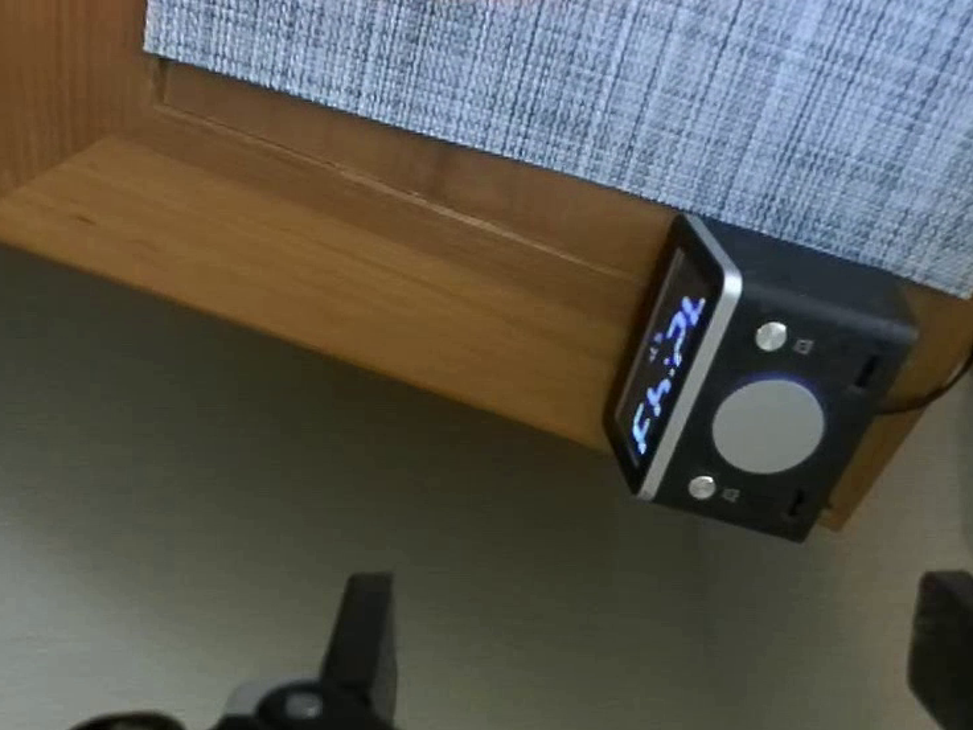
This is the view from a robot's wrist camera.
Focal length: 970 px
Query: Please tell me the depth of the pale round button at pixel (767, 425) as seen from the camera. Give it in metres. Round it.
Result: 0.34 metres
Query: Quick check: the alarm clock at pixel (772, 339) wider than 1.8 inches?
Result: Yes
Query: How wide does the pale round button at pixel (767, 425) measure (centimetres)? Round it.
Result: 4 centimetres
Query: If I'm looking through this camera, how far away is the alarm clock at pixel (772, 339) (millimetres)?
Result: 325 millimetres
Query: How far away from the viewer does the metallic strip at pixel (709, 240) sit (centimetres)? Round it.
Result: 34 centimetres
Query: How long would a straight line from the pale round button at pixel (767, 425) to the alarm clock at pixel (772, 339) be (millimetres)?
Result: 34 millimetres
